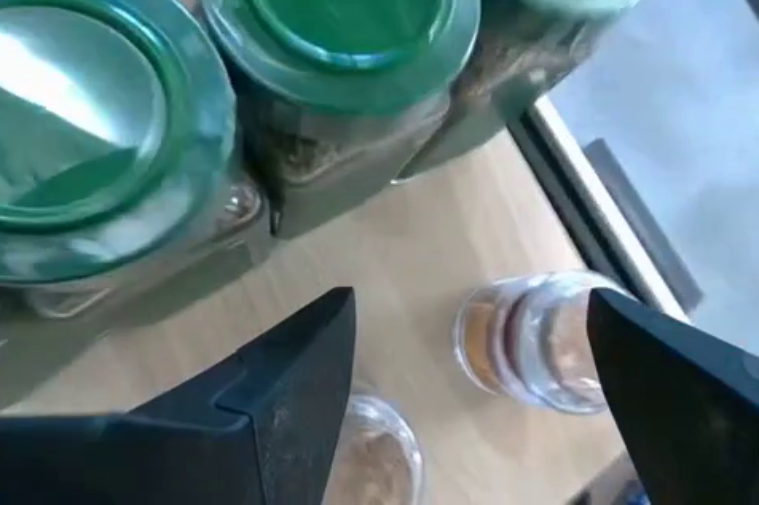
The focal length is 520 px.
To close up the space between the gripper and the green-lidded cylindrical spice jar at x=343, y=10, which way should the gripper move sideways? left
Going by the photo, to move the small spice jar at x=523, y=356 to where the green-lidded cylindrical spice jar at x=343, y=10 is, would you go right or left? left
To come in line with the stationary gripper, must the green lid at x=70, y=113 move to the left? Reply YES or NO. NO
